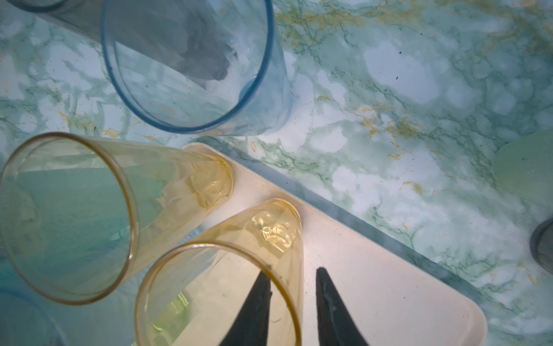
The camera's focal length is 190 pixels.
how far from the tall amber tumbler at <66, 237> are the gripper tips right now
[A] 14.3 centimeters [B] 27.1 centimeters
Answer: [A]
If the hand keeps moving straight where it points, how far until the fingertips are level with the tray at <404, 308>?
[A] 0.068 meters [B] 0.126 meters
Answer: [A]
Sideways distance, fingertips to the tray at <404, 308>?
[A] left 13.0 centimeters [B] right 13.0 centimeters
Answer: [B]
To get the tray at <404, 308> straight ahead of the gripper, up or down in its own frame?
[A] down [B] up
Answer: [A]
